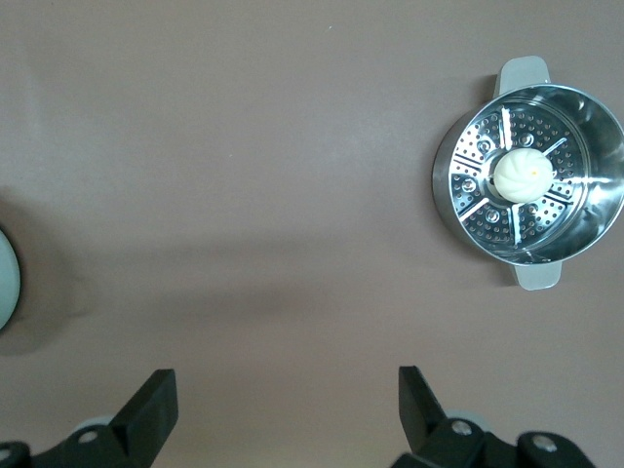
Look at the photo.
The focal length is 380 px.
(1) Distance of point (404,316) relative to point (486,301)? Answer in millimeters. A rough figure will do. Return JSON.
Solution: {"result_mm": 130}
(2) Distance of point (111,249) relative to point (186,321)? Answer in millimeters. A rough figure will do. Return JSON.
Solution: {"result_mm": 164}
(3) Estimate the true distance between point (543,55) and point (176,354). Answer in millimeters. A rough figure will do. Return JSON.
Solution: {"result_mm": 720}
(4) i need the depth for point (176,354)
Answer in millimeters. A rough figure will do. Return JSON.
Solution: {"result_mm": 612}
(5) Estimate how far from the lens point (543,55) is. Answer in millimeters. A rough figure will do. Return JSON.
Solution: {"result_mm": 539}
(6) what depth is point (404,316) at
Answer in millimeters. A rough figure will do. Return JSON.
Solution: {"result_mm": 595}
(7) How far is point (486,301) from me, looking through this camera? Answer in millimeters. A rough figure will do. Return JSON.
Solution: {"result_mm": 589}
